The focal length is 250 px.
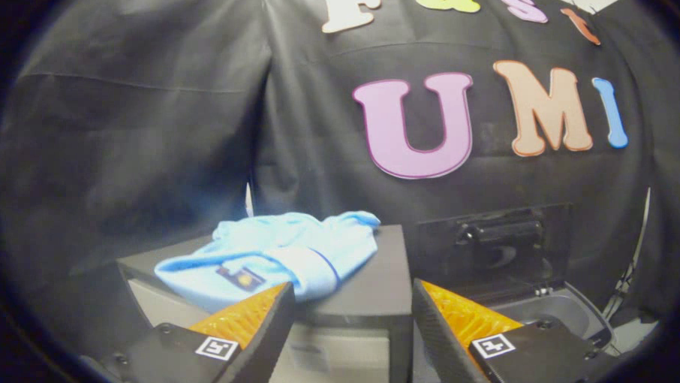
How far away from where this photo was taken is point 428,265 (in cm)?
49.8

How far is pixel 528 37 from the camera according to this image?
0.525 meters

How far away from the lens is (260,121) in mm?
792

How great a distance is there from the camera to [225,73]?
65.9 cm

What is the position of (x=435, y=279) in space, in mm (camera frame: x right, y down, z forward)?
(214, 233, 498)

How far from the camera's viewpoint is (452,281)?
48.7cm

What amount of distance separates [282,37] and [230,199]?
715 millimetres

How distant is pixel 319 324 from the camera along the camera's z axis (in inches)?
6.89

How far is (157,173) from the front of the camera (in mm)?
500

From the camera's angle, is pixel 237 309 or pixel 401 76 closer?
pixel 237 309

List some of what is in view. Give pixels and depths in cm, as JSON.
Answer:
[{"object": "cabinet", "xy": [332, 366], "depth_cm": 18.2}]

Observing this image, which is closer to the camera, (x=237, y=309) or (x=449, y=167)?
(x=237, y=309)

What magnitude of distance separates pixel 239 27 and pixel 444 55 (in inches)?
30.15

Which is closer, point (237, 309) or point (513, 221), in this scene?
point (237, 309)

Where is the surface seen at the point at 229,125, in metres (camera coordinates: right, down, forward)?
(-0.347, -0.230, 0.685)

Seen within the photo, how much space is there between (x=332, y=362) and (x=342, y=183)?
1.992 ft

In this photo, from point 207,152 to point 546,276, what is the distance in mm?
994

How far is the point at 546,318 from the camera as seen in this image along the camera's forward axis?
35.4 centimetres
